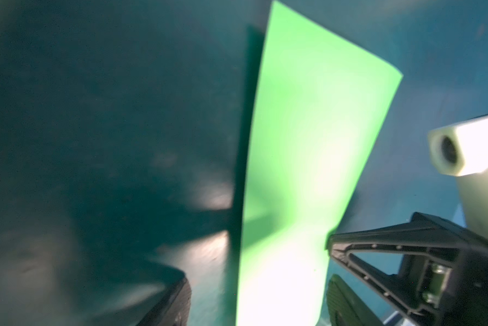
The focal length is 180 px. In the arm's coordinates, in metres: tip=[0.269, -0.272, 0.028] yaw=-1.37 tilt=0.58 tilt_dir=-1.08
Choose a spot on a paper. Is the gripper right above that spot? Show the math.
Paper: pixel (306, 156)
Spot straight below the gripper: (240, 251)
Offset right in the image ≈ 0.043 m
Offset up in the image ≈ 0.050 m
Image right, in the arm's axes = (cos(yaw), sin(yaw)) = (cos(-1.37), sin(-1.37)) = (0.199, -0.980)
Image up, in the arm's axes = (-sin(yaw), cos(yaw)) = (0.980, 0.199)
Move = offset right · image right + offset up · image up = 0.043 · (0.199, -0.980) + 0.050 · (0.980, 0.199) = (0.058, -0.032) m
Target = tip + move = (0.269, -0.272) + (0.058, -0.032) = (0.327, -0.304) m
Length of the move = √(0.058² + (-0.032)²) = 0.066 m
Lined up (within 0.02 m)? 0.066 ≥ 0.02, so no
